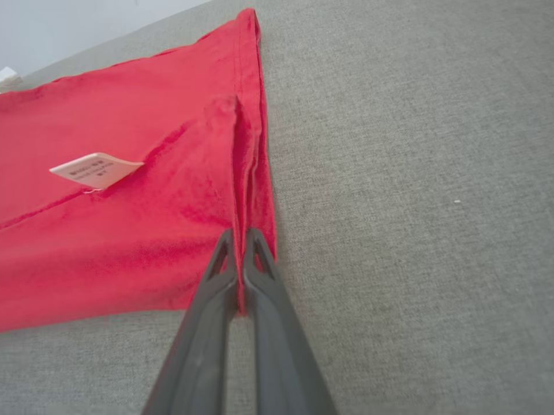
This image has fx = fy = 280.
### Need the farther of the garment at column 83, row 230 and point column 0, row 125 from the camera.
Point column 0, row 125.

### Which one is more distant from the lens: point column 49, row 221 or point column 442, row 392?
Point column 49, row 221.

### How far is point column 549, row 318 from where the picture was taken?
10.4 centimetres.

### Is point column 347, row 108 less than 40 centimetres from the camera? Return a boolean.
True

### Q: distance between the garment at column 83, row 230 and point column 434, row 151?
19.9 centimetres.

